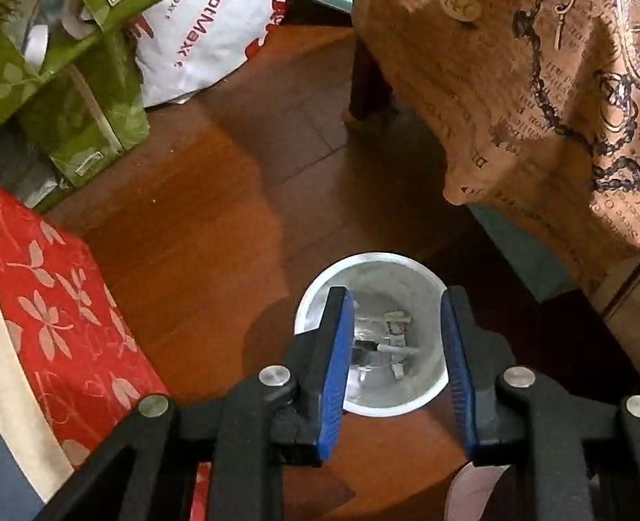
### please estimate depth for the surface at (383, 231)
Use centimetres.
66.3cm

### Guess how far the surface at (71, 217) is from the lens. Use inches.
26.6in

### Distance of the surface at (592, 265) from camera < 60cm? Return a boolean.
true

